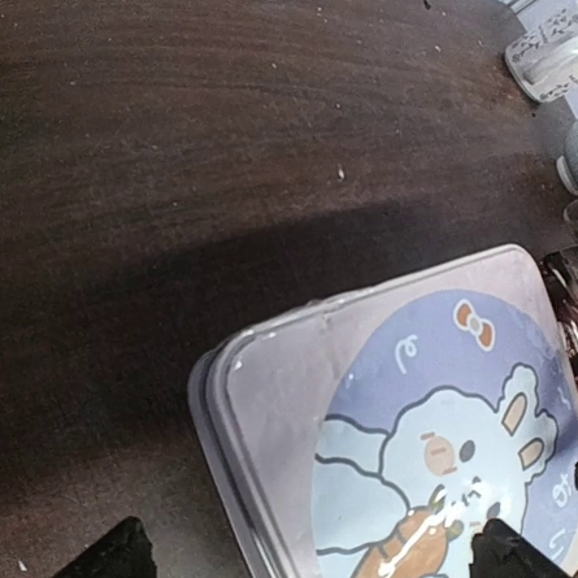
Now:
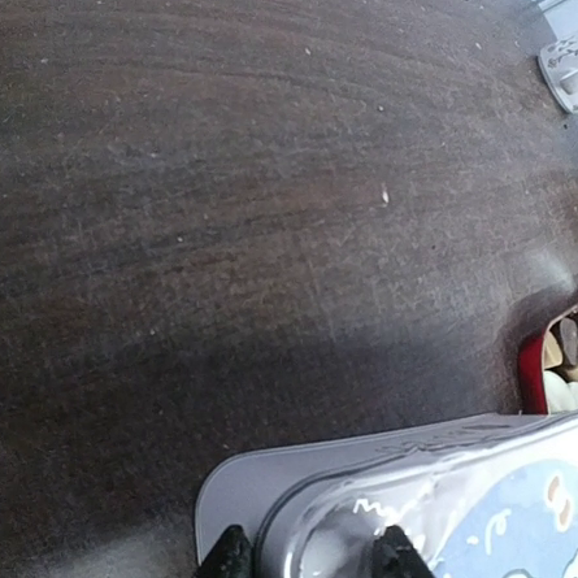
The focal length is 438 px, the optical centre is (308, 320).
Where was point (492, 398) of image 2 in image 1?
hidden
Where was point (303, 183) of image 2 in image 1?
[270, 164]
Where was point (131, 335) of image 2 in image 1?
[139, 268]
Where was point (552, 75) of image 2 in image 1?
[517, 69]
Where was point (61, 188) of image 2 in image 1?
[89, 170]
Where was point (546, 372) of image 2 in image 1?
hidden
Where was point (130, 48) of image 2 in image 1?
[135, 72]
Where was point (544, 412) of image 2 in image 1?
hidden
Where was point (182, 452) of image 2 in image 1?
[175, 355]
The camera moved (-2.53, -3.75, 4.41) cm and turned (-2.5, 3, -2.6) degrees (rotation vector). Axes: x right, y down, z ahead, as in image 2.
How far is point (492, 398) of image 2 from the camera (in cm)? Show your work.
Match in image 1: hidden, so can't triangulate
Depth ≈ 22.3 cm
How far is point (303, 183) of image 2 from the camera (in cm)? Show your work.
Match in image 1: (270, 164)
Lens distortion: too large to triangulate
Depth ≈ 17.1 cm
